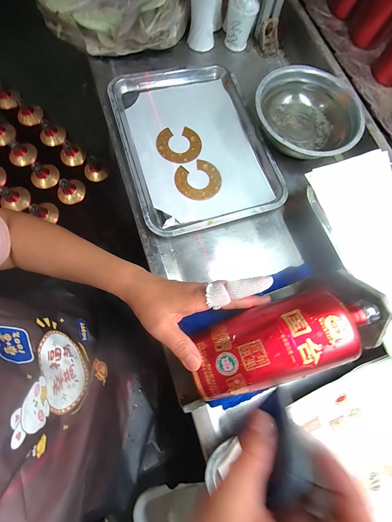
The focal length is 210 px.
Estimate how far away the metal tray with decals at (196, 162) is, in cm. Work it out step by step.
Endpoints: (170, 70), (216, 226)
Actual size ≈ 30.0 cm
Size in the image = √((216 − 170)² + (226 − 70)²) = 163 px
Depth = focal length × actual size ÷ size in the image = 210 × 30.0 ÷ 163 = 38.7 cm
